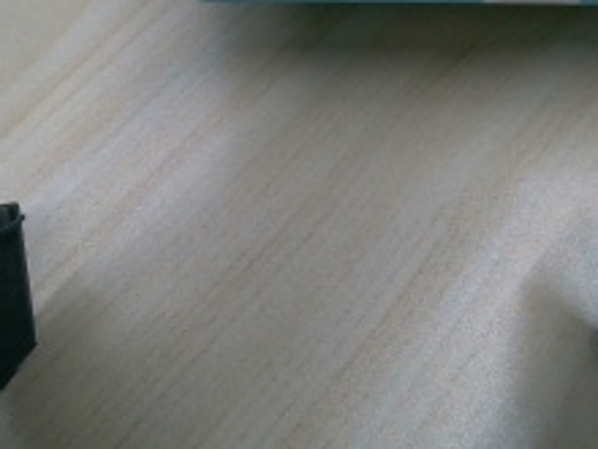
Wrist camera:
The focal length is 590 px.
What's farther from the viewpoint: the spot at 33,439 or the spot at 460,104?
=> The spot at 460,104
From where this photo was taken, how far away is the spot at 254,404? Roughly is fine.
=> 9 cm
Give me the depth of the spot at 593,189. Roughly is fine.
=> 11 cm
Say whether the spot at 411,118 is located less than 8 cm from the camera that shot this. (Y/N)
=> N
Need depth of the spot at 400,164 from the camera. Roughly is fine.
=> 11 cm
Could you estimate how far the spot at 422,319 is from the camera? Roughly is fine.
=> 10 cm
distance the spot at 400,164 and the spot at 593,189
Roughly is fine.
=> 4 cm
